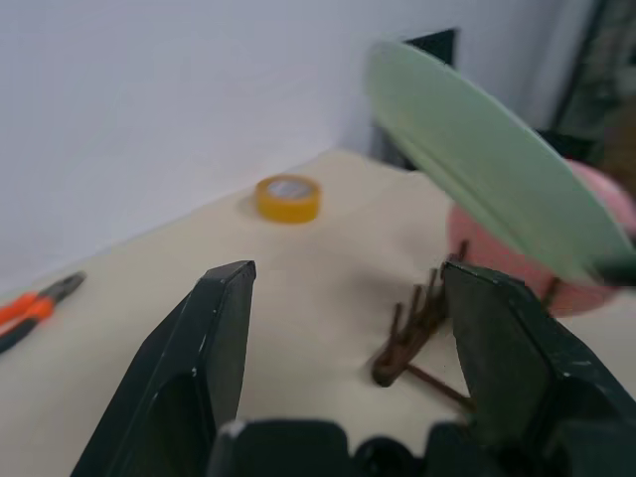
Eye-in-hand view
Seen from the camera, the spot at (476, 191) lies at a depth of 217 mm.
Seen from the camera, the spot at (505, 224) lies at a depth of 224 mm.
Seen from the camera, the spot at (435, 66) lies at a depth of 186 mm.
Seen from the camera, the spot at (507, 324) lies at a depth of 73 mm.
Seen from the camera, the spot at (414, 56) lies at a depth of 194 mm.
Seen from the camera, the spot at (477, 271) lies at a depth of 92 mm.
